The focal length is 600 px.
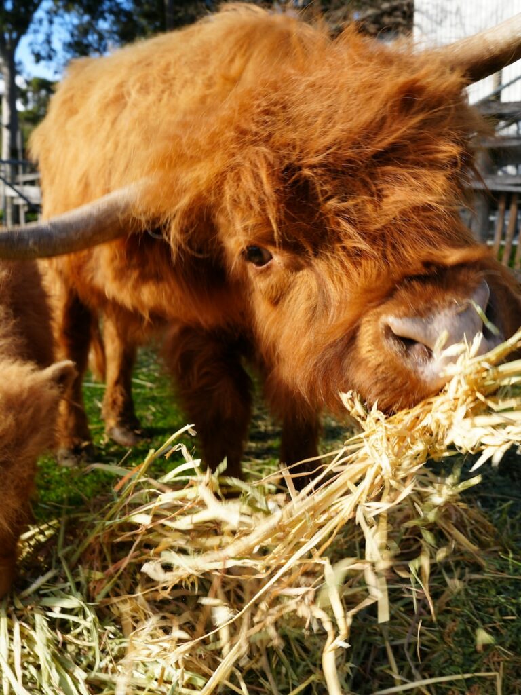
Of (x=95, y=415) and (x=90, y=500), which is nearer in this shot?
(x=90, y=500)

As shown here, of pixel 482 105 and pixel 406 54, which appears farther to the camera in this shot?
pixel 482 105

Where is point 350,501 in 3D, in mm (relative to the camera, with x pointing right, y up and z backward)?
(277, -474, -1854)

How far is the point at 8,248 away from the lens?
7.25 feet

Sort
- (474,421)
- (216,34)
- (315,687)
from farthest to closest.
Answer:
(216,34)
(315,687)
(474,421)

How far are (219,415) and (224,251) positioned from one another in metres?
0.98

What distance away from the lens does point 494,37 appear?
104 inches

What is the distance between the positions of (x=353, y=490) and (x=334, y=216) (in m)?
0.91

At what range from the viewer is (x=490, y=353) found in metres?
1.73

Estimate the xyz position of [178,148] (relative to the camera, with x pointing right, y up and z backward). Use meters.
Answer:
(-0.33, 0.79, -2.40)

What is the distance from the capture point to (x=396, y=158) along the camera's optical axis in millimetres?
2080

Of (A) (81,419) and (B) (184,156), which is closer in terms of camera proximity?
(B) (184,156)

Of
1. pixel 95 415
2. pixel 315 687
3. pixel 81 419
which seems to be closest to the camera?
pixel 315 687

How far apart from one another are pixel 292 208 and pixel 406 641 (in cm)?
171

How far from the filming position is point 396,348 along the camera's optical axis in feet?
6.06

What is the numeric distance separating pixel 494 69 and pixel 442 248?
1.26m

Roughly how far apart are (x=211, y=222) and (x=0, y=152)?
19.9 metres

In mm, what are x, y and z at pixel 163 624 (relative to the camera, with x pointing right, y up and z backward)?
(-338, -970, -2104)

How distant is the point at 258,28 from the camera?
113 inches

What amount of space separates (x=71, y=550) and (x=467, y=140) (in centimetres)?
224

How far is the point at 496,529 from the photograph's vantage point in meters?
2.99

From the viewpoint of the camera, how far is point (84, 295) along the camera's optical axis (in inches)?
156

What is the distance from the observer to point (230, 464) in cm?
321
